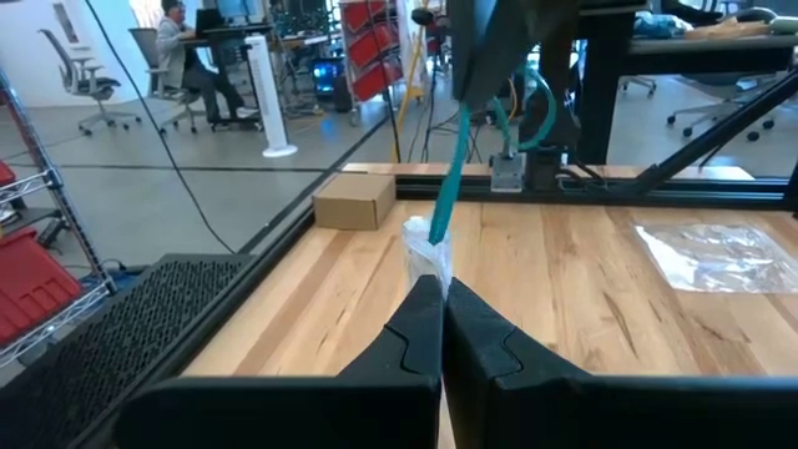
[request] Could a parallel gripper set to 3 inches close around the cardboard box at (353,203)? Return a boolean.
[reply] False
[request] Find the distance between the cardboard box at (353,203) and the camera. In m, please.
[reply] Looks like 0.616 meters.
